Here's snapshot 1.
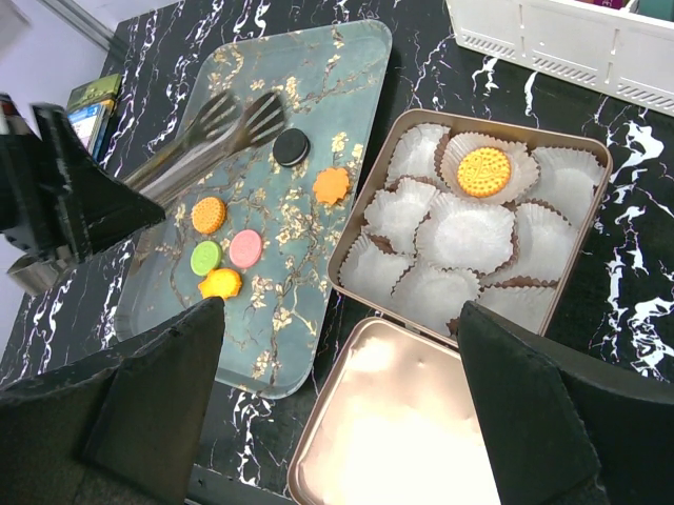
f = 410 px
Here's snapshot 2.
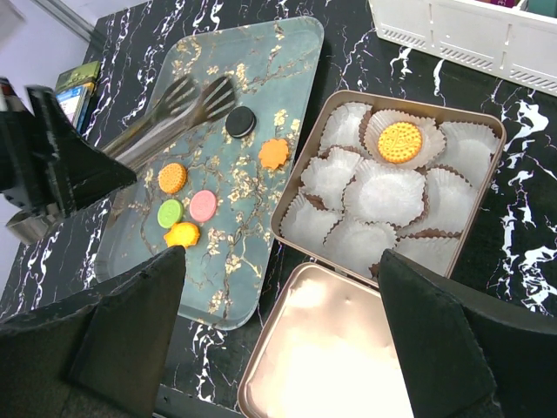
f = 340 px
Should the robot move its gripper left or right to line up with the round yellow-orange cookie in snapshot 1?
Right
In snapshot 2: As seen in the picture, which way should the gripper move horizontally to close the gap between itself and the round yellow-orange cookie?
Right
